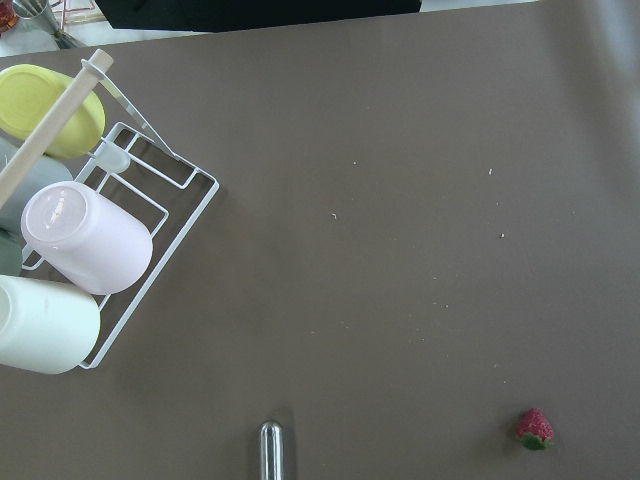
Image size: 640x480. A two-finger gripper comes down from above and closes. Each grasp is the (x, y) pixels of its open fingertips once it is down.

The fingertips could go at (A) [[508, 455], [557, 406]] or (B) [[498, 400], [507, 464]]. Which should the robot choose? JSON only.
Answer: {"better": "A", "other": "misses"}

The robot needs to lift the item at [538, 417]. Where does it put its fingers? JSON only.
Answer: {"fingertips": [[513, 410], [551, 449]]}

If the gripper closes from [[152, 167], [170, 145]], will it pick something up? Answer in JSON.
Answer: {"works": false, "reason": "finger_hits_object"}

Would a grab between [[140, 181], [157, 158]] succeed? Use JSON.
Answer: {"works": true}

